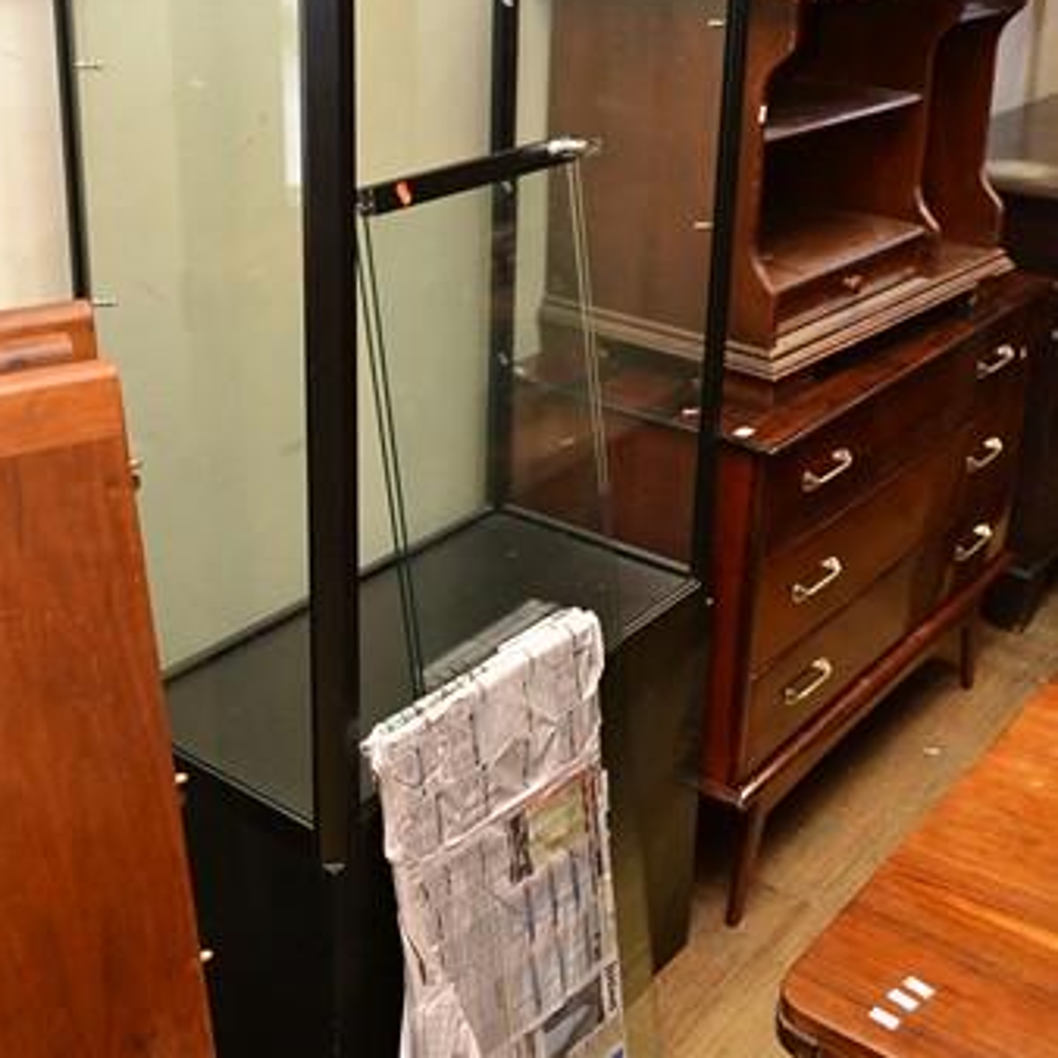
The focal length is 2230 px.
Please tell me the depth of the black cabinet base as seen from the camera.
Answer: 7.2 feet.
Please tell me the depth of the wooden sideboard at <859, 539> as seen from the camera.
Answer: 9.5 feet.
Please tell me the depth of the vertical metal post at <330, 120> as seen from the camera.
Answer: 6.4 feet.
